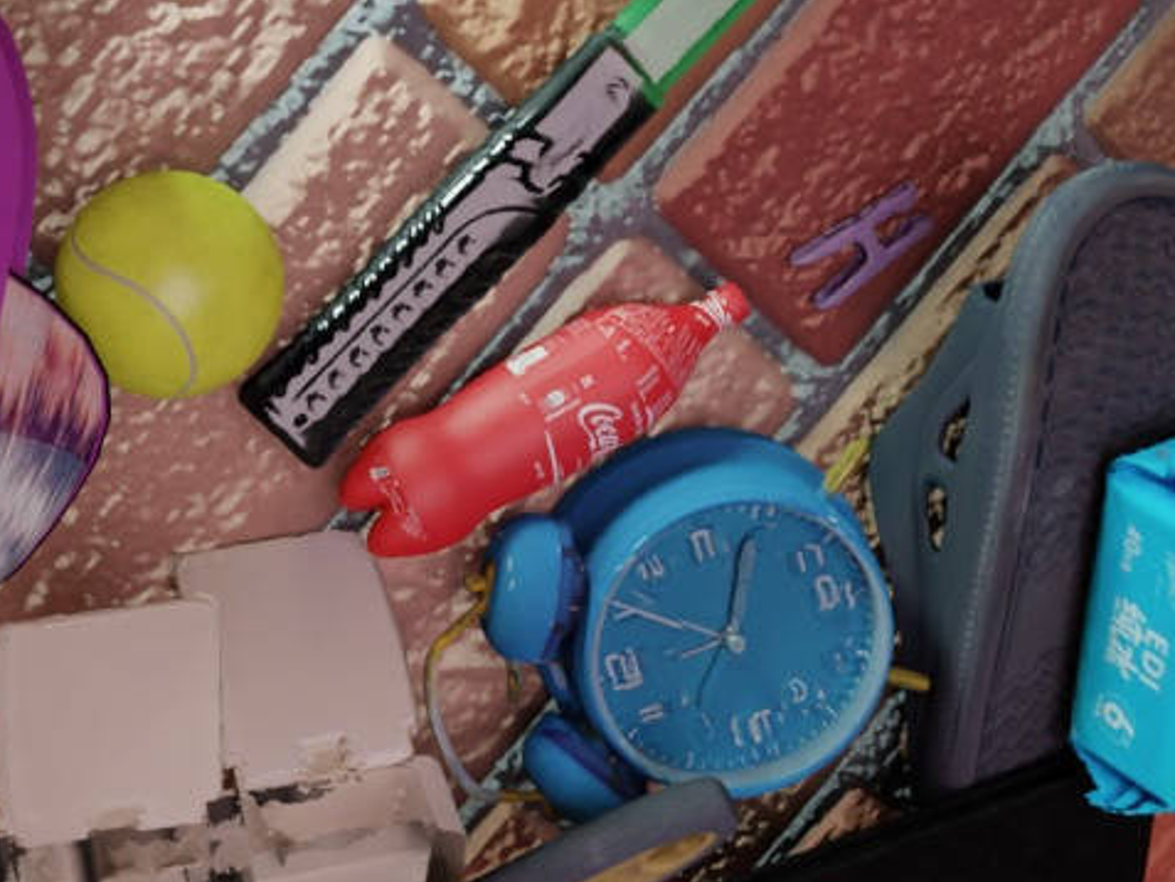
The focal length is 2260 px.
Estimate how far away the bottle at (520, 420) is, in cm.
70.4
